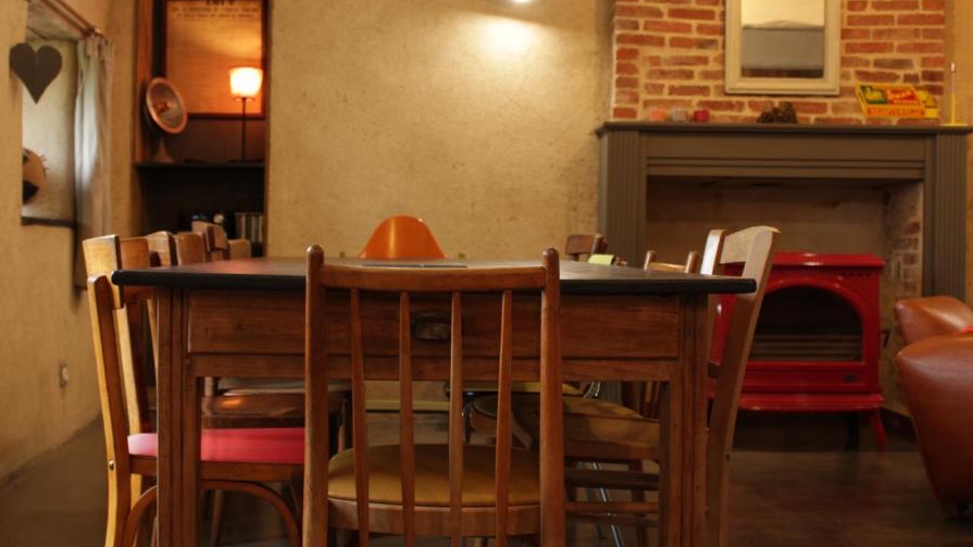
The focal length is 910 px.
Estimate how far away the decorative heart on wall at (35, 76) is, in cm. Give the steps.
Opposite edges: (34, 44), (34, 102)
Real size ≈ 24.0 cm
Apparent size = 102 - 44 = 58 px
Depth = focal length * real size / apparent size = 910 * 24.0 / 58 = 376.6 cm
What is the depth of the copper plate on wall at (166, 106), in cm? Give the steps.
Opposite edges: (152, 78), (179, 133)
Real size ≈ 36.8 cm
Apparent size = sqrt((179 - 152)^2 + (133 - 78)^2) = 61 px
Depth = focal length * real size / apparent size = 910 * 36.8 / 61 = 549.0 cm
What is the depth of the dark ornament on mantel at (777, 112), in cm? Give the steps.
Opposite edges: (756, 118), (798, 118)
Real size ≈ 22.3 cm
Apparent size = 798 - 756 = 42 px
Depth = focal length * real size / apparent size = 910 * 22.3 / 42 = 483.2 cm
